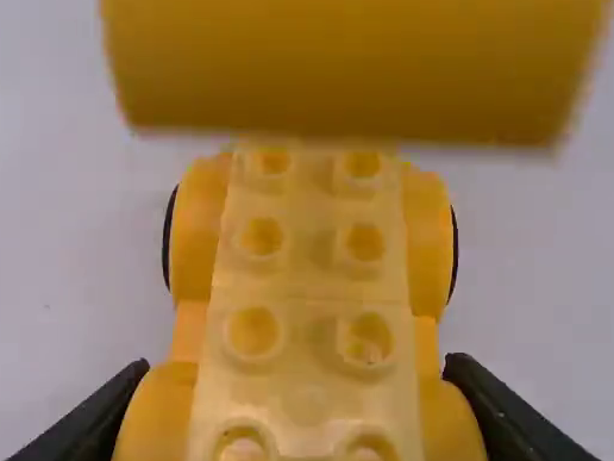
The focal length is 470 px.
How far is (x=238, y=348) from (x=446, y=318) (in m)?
0.064

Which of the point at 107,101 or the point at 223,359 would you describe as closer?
the point at 223,359

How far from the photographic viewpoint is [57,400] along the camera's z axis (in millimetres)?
108

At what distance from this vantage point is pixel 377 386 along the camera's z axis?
0.227 ft

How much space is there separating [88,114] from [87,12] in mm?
69

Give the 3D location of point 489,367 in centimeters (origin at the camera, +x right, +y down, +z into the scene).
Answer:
(4.3, 3.2, 11.0)

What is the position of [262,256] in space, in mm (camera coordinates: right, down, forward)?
(-7, 4, 78)

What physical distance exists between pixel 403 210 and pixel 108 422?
61 mm

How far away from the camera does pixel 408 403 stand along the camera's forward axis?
0.069 metres

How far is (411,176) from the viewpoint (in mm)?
95

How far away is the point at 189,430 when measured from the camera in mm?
65

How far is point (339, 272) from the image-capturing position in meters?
0.078

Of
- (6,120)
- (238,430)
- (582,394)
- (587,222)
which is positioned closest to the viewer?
(238,430)

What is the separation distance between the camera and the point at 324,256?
0.079 metres

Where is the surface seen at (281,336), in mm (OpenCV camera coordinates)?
(-4, 16, 71)

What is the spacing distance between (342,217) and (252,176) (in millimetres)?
18

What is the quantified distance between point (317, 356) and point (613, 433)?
0.247 feet

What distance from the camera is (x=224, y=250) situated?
0.079 m

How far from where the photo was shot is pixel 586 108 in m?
0.156

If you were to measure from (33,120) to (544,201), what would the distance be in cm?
17.1

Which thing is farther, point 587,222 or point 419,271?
point 587,222

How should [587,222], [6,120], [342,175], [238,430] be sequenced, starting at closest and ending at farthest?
[238,430] → [342,175] → [587,222] → [6,120]

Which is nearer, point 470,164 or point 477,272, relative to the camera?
point 477,272
